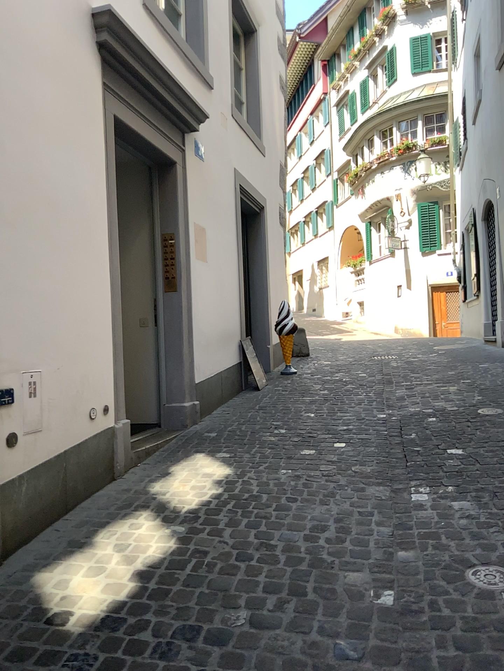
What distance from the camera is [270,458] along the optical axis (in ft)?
12.3

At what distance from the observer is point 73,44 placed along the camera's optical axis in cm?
324

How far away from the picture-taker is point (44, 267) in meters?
2.89

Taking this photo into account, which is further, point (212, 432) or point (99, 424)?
point (212, 432)

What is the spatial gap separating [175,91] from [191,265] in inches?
56.2

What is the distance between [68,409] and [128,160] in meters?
2.39

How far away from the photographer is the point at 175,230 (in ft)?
16.0

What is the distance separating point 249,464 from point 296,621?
5.56 feet

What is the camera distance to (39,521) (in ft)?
9.10

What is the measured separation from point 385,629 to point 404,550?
1.83 ft

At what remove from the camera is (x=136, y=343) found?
4973 millimetres

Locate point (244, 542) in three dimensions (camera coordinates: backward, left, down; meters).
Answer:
(-2.56, 0.04, 0.96)

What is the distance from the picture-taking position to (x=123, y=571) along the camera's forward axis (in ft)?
7.72

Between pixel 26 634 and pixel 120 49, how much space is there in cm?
343

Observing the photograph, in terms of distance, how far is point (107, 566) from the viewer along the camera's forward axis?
240 cm

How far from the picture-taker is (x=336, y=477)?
132 inches

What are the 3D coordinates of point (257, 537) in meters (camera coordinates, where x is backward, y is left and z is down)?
(-2.61, -0.02, 0.95)

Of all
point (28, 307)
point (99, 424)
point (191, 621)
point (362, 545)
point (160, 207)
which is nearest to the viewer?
point (191, 621)

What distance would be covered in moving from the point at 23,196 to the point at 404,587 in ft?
8.06

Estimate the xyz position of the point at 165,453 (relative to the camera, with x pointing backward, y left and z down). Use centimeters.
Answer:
(-402, 63, 86)

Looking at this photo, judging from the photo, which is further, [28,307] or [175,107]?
[175,107]

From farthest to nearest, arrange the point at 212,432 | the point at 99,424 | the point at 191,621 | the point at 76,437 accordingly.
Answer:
the point at 212,432, the point at 99,424, the point at 76,437, the point at 191,621

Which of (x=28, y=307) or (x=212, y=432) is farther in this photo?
(x=212, y=432)
